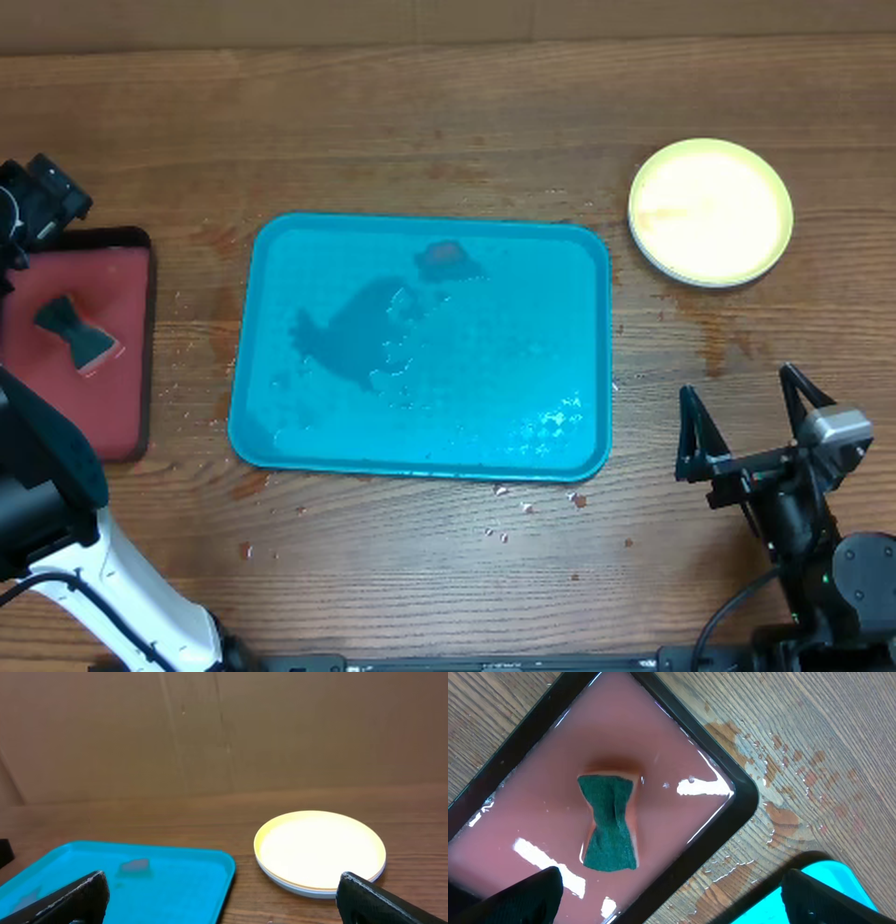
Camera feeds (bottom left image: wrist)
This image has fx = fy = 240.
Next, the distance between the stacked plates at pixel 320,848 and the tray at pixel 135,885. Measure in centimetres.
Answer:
30.5 cm
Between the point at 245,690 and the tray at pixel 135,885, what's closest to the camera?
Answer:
the tray at pixel 135,885
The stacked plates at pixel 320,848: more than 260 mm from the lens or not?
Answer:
yes
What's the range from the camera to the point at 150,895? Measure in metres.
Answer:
0.362 m
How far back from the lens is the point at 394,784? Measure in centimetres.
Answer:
54.7 cm
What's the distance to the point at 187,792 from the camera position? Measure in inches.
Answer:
27.5 in
